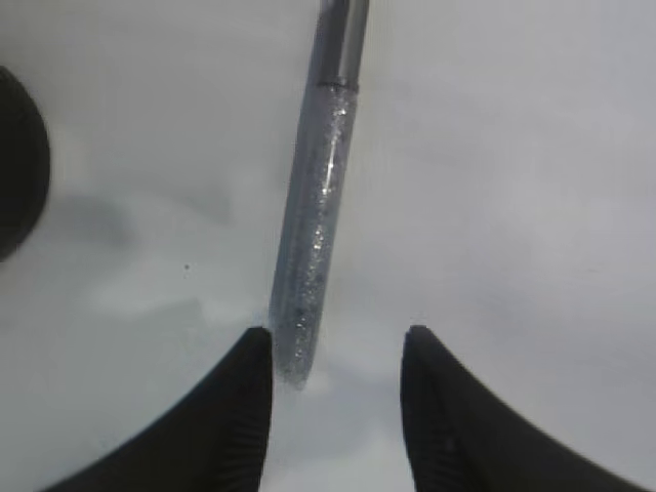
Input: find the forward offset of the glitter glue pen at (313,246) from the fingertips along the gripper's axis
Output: About 5.5 centimeters, forward only.
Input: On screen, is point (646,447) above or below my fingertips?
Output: Point (646,447) appears below the fingertips in the camera image.
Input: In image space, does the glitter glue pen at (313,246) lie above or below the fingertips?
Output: In the photo, the glitter glue pen at (313,246) is above the fingertips.
